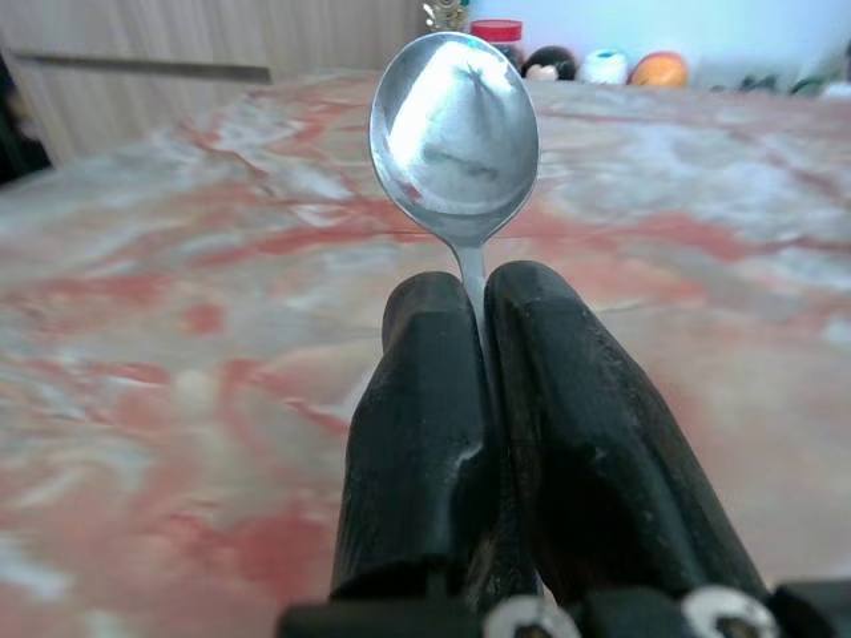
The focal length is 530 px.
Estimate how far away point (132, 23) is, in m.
0.747
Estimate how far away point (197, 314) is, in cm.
24.3
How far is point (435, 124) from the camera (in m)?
0.117
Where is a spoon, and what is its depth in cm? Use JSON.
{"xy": [454, 125], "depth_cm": 11.7}
